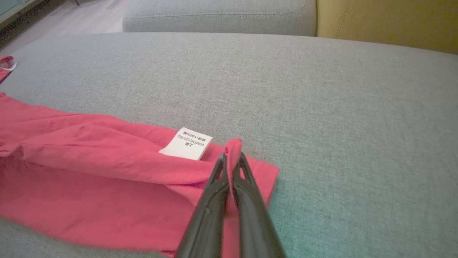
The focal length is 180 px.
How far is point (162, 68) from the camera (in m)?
0.251
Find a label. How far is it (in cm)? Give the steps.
Pixel: (186, 143)
Opposite edges: (181, 157), (191, 129)
Apparent size = √((191 − 181)² + (157 − 129)²) = 30 px
Actual size ≈ 2.2 cm
Distance = focal length × actual size / apparent size = 180 × 2.2 / 30 = 13.2 cm
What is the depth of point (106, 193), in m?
0.151
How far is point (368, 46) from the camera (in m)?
0.256
